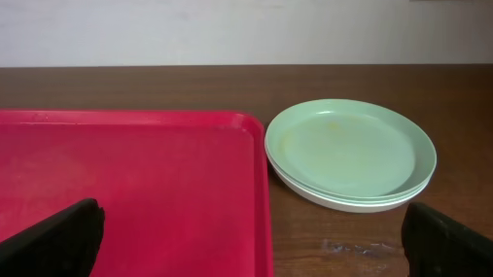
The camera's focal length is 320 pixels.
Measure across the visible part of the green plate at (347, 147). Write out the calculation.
True size: about 18.7 cm
Opposite edges: (266, 133), (435, 166)
Apparent size = sqrt((435 - 266)^2 + (166 - 133)^2) = 172 px
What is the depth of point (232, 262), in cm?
26.0
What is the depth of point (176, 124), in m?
0.433
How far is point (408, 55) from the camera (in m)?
0.636
